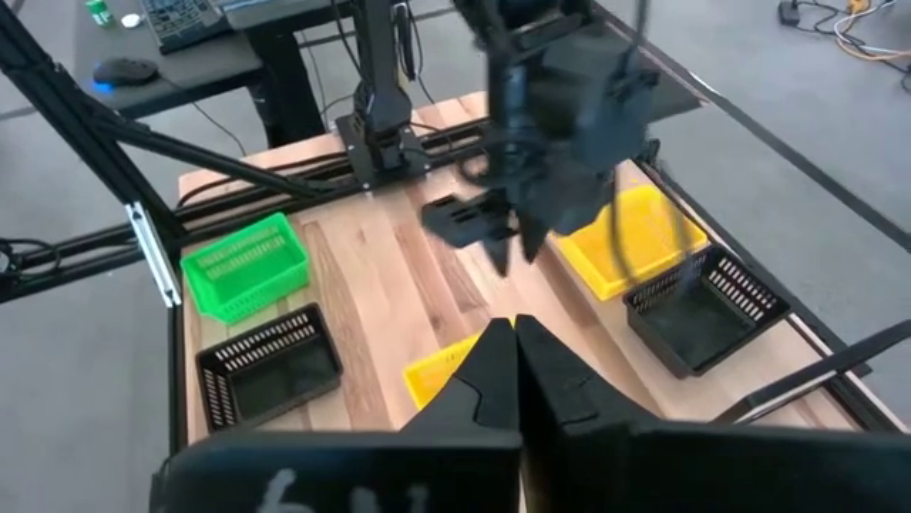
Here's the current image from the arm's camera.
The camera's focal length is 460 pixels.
[request] need width of the green basket at pixel x=248, y=270
[reply] About 0.157 metres.
[request] How far is the yellow basket at pixel x=649, y=244 from where the picture was taken?
[reply] About 0.634 metres.
[request] the depth at the black basket at pixel x=693, y=322?
[reply] About 0.564 metres.
[request] Estimate the camera's range to the green basket at pixel x=248, y=270.
[reply] About 0.702 metres.
